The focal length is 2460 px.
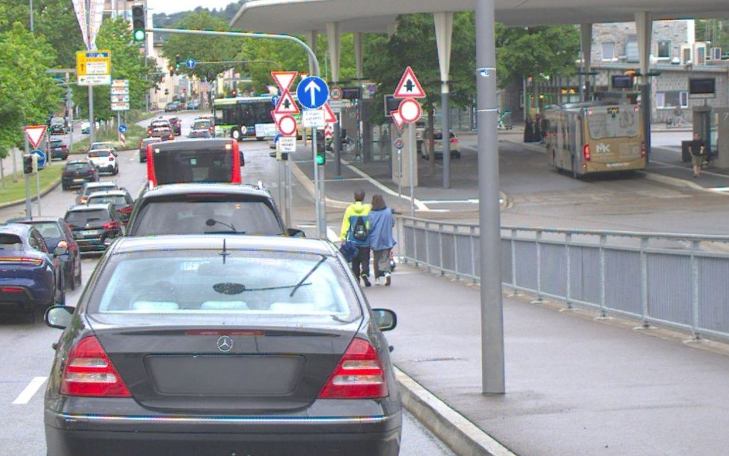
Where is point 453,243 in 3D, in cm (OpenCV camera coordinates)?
(171, 29, 4720)

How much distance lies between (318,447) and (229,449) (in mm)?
384

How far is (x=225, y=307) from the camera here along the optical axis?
11.4 meters

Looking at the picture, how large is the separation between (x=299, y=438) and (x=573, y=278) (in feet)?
69.7

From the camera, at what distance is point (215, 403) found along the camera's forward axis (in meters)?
10.8

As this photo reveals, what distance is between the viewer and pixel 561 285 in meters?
32.8

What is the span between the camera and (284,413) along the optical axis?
10.8 metres

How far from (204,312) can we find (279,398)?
0.59 meters

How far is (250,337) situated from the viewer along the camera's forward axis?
1084cm

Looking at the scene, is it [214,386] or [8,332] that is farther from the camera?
[8,332]

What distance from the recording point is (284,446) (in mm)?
10744

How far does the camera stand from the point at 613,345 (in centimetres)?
2309

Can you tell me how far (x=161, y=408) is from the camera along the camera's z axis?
10751 millimetres

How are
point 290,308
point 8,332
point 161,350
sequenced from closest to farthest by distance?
point 161,350 → point 290,308 → point 8,332

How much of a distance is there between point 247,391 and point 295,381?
8.6 inches

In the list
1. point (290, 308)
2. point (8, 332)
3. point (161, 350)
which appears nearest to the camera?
point (161, 350)

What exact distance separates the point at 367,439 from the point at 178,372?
0.88 metres

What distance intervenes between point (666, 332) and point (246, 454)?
14.5 m

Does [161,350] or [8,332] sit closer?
[161,350]

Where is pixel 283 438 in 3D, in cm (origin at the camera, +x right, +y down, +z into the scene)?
(-36, 91, 1072)

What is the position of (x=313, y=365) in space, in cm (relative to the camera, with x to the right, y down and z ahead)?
(-23, 60, 1087)

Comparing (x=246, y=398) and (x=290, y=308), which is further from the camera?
(x=290, y=308)

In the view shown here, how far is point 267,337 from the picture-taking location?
10851 millimetres
